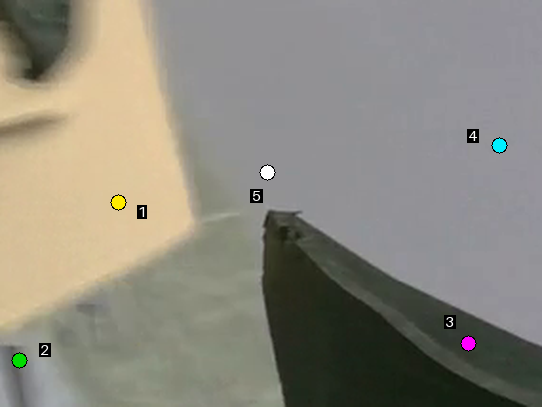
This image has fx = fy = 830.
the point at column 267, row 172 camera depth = 717 mm.
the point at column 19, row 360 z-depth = 470 mm.
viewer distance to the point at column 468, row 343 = 97 mm.
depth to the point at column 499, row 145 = 643 mm.
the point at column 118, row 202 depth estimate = 184 mm.
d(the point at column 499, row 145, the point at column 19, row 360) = 374 mm.
